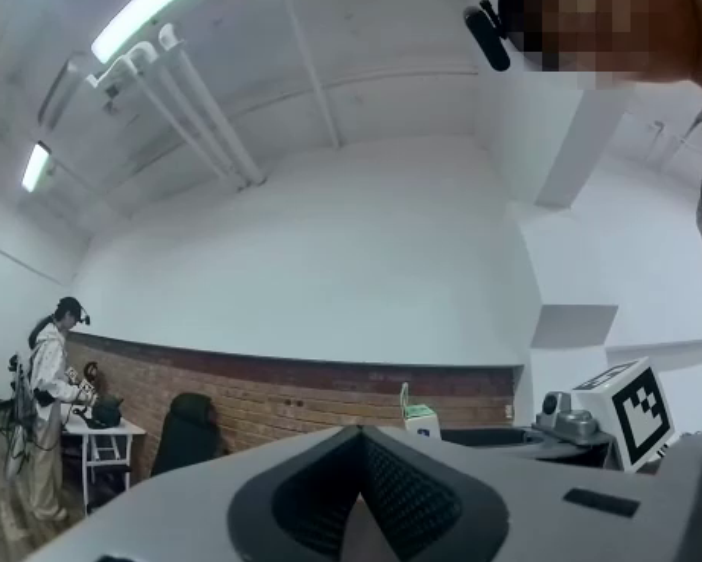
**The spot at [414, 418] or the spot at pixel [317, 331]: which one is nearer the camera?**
the spot at [414, 418]

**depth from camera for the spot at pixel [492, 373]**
roughly 951 millimeters

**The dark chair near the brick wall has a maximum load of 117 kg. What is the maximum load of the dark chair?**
117 kg

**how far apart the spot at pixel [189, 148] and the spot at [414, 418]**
roughly 2716 millimeters

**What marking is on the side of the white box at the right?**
It has a black and white square marker pattern, like a blocky code.

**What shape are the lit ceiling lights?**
Long and narrow

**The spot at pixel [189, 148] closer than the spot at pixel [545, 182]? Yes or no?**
no

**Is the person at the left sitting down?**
No, the person at the left is standing.

